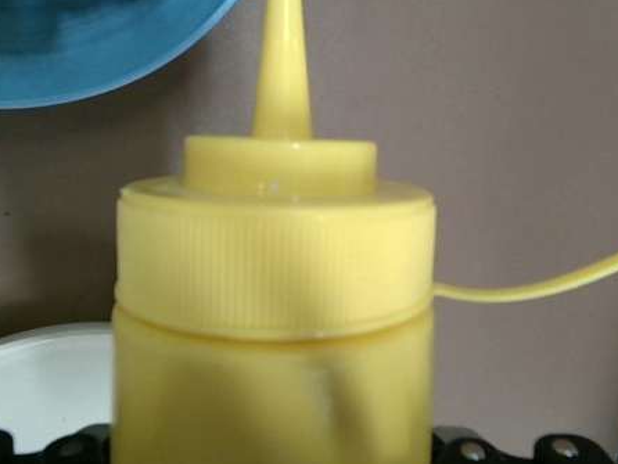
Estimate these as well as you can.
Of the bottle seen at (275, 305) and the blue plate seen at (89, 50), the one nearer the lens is the bottle.
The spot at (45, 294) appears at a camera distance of 25 centimetres.
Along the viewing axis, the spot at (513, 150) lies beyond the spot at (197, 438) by 22 centimetres.
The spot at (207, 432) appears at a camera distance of 8 centimetres.
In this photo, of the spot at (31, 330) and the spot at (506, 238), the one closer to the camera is the spot at (31, 330).
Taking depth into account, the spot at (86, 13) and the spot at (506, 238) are 27 centimetres apart.
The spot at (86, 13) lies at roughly 19 centimetres from the camera.
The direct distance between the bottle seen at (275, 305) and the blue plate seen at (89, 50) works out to 16 centimetres.
